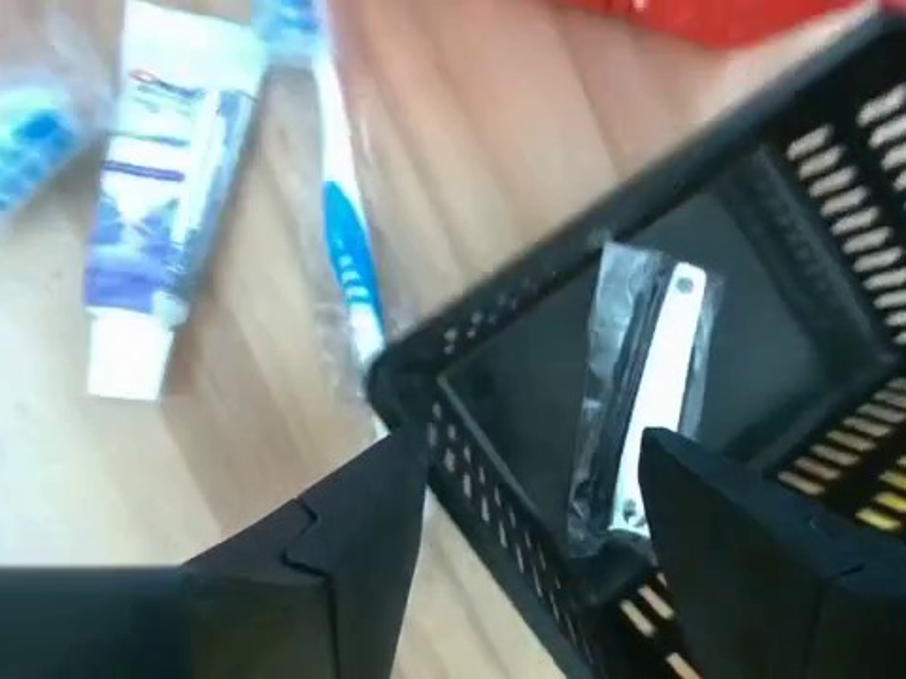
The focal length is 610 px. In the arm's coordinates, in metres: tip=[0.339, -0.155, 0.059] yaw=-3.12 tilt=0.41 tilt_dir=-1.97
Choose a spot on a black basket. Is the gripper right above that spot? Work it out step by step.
Black basket: at (453, 378)
Where the gripper would land: (485, 410)
Offset right in the picture: about -0.009 m
Offset up in the picture: about 0.009 m
Picture right, in the arm's axes = (cos(yaw), sin(yaw)) = (cos(-3.12), sin(-3.12)) = (-1.000, -0.022)
Picture up, in the arm's axes = (-sin(yaw), cos(yaw)) = (0.022, -1.000)
Move = offset right * picture right + offset up * picture up = -0.009 * (-1.000, -0.022) + 0.009 * (0.022, -1.000) = (0.009, -0.009) m
New position = tip + move = (0.339, -0.155) + (0.009, -0.009) = (0.348, -0.164) m
Distance to move = sqrt(0.009^2 + (-0.009)^2) = 0.013 m
Lined up (within 0.02 m)? 0.013 < 0.02, so yes
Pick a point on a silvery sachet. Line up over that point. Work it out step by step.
Silvery sachet: at (638, 395)
Where the gripper would land: (485, 410)
Offset right in the picture: about 0.043 m
Offset up in the picture: about 0.005 m
Picture right, in the arm's axes = (cos(yaw), sin(yaw)) = (cos(-3.12), sin(-3.12)) = (-1.000, -0.022)
Picture up, in the arm's axes = (-sin(yaw), cos(yaw)) = (0.022, -1.000)
Move = offset right * picture right + offset up * picture up = 0.043 * (-1.000, -0.022) + 0.005 * (0.022, -1.000) = (-0.043, -0.006) m
New position = tip + move = (0.339, -0.155) + (-0.043, -0.006) = (0.296, -0.161) m
Distance to move = sqrt((-0.043)^2 + (-0.006)^2) = 0.043 m
Lined up to begin with (within 0.02 m)? 0.043 >= 0.02, so no
